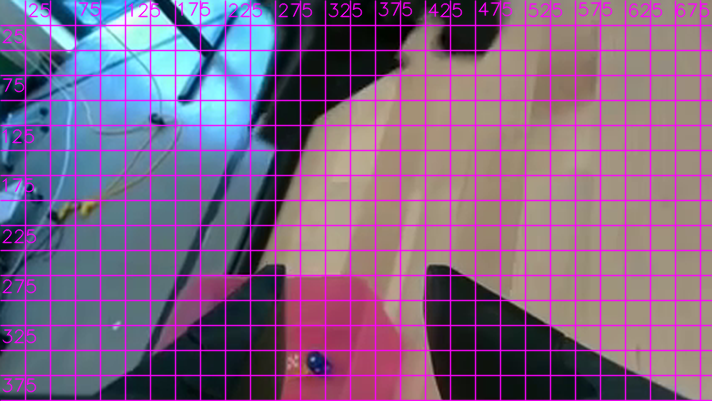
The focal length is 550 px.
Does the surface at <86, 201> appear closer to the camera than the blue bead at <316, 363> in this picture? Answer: no
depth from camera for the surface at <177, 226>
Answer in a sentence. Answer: The distance from the camera to the surface at <177, 226> is 2.31 m.
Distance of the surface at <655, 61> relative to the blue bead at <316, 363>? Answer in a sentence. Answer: Taking depth into account, the blue bead at <316, 363> and the surface at <655, 61> are 0.34 m apart.
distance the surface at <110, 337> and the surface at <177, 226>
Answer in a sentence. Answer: distance from the surface at <110, 337> to the surface at <177, 226> is roughly 0.53 m
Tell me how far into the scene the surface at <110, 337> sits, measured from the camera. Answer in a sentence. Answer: The camera depth at the surface at <110, 337> is 2.07 m.
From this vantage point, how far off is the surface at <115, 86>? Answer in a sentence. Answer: From the viewpoint of this photo, the surface at <115, 86> is 3.88 m away.
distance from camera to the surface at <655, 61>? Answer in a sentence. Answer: The camera depth at the surface at <655, 61> is 0.43 m.
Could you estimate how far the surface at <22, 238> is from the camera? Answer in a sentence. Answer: From the look of it, the surface at <22, 238> is 3.11 m from the camera.
